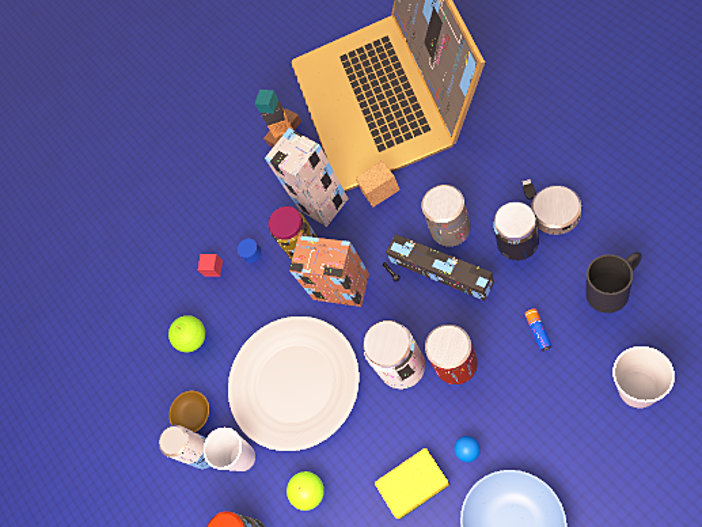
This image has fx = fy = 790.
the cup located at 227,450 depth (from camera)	1.38 meters.
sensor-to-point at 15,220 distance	1.73 meters.
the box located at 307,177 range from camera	1.38 meters.
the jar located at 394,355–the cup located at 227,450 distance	0.36 meters.
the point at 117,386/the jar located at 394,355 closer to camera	The jar located at 394,355.
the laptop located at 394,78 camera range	1.61 meters.
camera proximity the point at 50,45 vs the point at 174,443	The point at 174,443.
